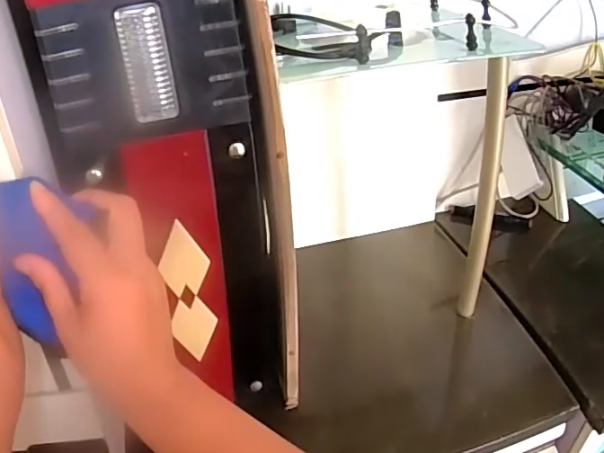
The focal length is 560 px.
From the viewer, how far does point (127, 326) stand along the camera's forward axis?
32.7cm

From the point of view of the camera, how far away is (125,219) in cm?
35.0

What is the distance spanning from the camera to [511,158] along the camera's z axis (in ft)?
2.986

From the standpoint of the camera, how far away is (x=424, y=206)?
97.5 centimetres

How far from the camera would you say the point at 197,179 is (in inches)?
18.58

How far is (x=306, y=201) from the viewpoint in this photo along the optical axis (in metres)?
0.912

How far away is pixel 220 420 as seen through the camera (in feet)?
1.134
